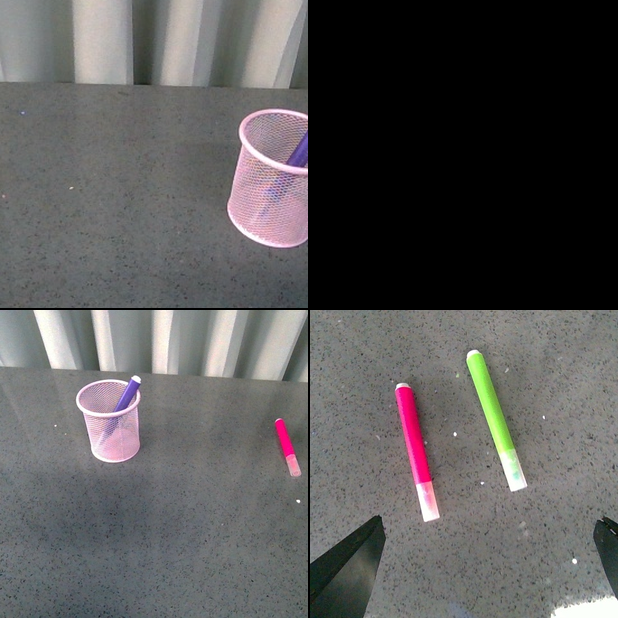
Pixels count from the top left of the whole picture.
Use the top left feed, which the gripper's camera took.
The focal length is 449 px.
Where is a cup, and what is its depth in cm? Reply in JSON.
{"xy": [285, 191], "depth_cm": 36.9}
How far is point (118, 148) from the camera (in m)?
0.533
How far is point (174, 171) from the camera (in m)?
0.497
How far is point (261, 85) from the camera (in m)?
0.682
